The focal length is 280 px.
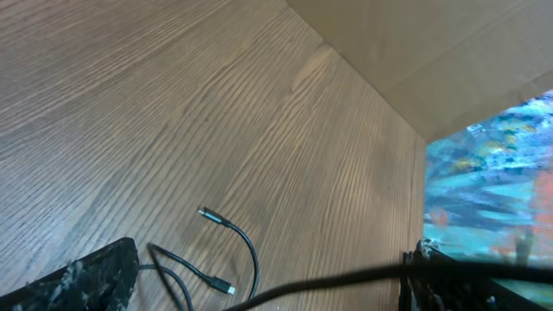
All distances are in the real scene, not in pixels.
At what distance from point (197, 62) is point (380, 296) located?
497 millimetres

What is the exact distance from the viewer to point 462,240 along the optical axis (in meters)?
1.074

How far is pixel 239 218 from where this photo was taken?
15.23 inches

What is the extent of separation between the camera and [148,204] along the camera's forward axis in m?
0.327

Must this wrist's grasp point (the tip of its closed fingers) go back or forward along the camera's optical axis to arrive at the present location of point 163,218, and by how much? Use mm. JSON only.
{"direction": "forward", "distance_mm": 236}

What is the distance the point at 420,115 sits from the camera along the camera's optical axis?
775 millimetres

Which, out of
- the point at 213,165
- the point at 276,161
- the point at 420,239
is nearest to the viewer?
the point at 213,165

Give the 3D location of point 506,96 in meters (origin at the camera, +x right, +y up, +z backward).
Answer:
(0.544, 0.142, -0.659)

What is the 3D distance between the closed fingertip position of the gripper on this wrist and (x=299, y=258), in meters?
0.341

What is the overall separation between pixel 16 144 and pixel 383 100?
756mm

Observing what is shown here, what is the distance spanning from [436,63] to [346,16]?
242 millimetres

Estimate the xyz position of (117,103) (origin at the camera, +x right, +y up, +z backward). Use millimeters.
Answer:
(-204, 67, -356)

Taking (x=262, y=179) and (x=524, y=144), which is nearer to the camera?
(x=262, y=179)

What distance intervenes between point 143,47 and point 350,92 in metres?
0.470

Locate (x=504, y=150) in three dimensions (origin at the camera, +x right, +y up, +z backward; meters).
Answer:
(0.631, 0.015, -0.773)

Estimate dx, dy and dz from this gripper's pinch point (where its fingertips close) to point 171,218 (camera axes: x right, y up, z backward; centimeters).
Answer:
(-12.6, -4.2, -24.0)

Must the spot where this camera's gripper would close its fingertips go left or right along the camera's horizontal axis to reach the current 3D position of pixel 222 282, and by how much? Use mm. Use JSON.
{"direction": "left", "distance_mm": 65}

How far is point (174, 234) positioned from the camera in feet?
1.082

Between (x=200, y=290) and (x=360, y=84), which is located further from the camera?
(x=360, y=84)

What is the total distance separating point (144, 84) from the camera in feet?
1.272

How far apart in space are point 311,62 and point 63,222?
0.550m

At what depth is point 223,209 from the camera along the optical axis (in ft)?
1.238

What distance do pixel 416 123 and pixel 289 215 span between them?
0.555m

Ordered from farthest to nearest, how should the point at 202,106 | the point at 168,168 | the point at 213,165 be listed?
the point at 202,106 → the point at 213,165 → the point at 168,168

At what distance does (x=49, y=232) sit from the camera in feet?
0.875

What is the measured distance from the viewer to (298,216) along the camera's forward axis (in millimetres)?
444

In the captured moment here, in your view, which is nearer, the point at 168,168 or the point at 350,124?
the point at 168,168
